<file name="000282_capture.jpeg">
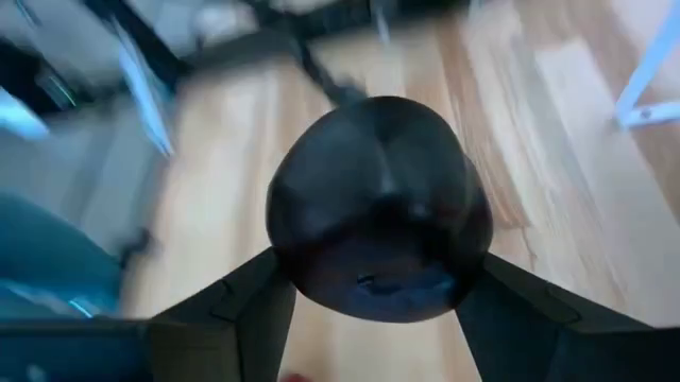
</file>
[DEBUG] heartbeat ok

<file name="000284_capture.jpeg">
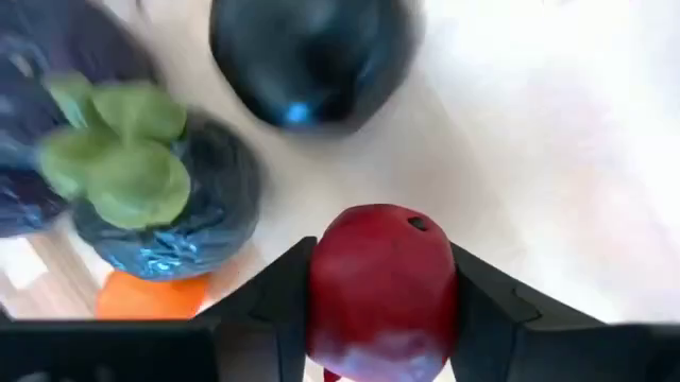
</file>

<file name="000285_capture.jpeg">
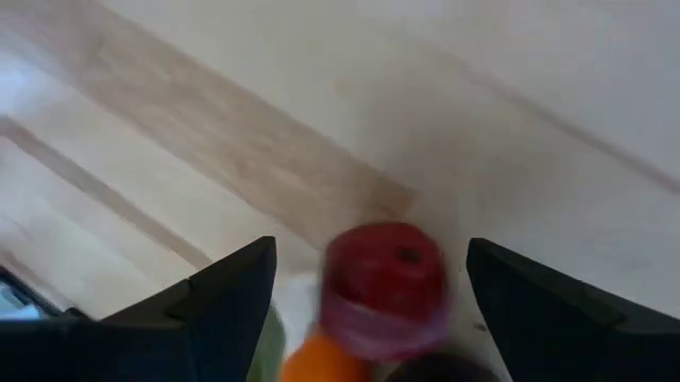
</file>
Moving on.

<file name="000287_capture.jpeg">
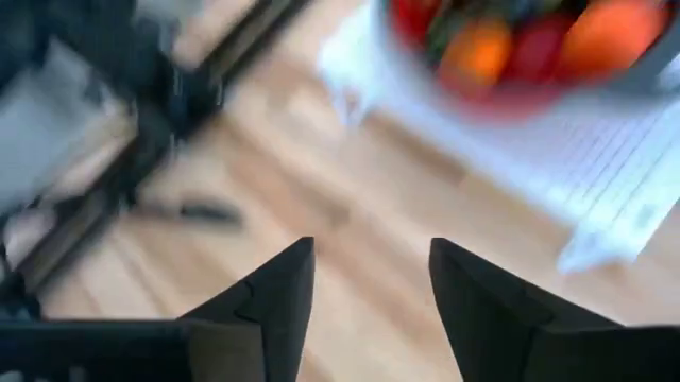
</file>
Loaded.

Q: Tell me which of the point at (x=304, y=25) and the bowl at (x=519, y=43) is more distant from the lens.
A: the point at (x=304, y=25)
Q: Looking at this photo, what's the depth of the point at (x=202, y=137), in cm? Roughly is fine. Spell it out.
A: fifty-three centimetres
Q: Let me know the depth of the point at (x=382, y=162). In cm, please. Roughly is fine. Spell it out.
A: forty-five centimetres
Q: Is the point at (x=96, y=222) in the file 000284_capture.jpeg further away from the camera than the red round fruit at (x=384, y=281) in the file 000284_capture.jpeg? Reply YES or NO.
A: YES
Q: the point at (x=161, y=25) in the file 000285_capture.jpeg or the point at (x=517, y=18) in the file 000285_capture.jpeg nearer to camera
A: the point at (x=517, y=18) in the file 000285_capture.jpeg
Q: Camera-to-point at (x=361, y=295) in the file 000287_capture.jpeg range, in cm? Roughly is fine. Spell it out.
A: forty centimetres
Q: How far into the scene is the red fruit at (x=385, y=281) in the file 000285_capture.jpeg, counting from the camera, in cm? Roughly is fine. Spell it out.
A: eleven centimetres
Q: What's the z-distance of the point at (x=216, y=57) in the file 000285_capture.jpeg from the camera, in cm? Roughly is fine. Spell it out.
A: thirteen centimetres
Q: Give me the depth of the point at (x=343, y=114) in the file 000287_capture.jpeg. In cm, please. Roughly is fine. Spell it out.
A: forty-nine centimetres
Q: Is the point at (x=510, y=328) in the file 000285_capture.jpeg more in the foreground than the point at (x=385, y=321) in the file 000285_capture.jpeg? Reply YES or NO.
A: YES
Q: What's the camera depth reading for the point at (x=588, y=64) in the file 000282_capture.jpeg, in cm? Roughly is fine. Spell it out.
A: thirty-two centimetres
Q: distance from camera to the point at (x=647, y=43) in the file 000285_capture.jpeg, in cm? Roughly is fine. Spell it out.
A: nine centimetres
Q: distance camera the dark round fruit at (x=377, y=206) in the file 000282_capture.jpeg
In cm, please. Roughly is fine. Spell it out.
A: seven centimetres
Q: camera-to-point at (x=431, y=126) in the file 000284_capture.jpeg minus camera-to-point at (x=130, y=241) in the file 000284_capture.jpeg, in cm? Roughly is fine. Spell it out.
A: two centimetres
